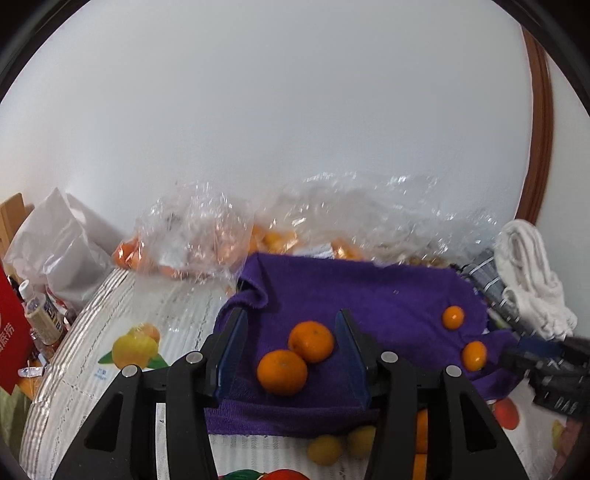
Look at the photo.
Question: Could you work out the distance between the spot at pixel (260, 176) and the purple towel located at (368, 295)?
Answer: 25cm.

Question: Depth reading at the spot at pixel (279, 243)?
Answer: 31cm.

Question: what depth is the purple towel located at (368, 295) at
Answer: 29cm.

